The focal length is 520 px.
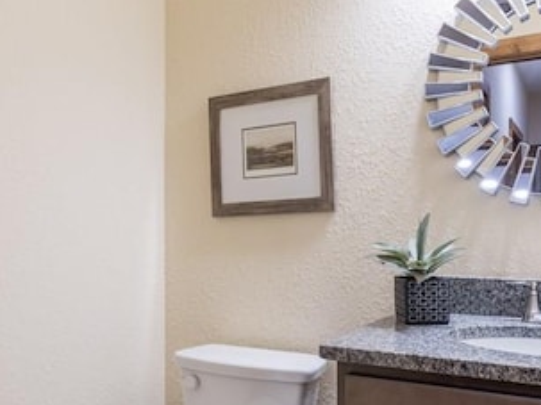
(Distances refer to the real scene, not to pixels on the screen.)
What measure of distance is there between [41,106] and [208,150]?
1.76 ft

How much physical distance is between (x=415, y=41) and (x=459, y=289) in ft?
2.33

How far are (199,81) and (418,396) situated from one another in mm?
1329

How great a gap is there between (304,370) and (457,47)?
38.2 inches

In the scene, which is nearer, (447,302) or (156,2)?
(447,302)

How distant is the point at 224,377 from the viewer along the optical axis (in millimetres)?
1440

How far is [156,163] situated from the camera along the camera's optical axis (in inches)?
74.2

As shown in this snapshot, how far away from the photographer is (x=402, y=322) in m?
1.24

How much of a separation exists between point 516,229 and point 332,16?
84 centimetres

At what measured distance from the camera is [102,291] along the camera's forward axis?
166cm

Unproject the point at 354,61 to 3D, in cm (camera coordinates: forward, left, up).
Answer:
(156, -26, 42)

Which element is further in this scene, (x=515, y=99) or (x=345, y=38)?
(x=345, y=38)

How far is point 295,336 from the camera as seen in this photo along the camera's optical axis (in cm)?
161

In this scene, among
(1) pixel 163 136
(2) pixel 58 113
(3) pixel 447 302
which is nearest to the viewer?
(3) pixel 447 302

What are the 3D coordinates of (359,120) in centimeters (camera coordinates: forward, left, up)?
(154, -27, 24)

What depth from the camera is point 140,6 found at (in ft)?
6.11

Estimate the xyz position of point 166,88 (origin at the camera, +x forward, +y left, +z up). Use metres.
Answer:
(1.93, 0.36, 0.41)

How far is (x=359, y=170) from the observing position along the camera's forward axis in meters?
1.53

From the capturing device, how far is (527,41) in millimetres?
1322

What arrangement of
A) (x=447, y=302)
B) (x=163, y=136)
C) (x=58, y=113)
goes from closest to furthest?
(x=447, y=302) < (x=58, y=113) < (x=163, y=136)

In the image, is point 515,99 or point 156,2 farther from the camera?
point 156,2

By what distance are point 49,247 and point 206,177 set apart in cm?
56

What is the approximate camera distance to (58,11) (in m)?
1.58
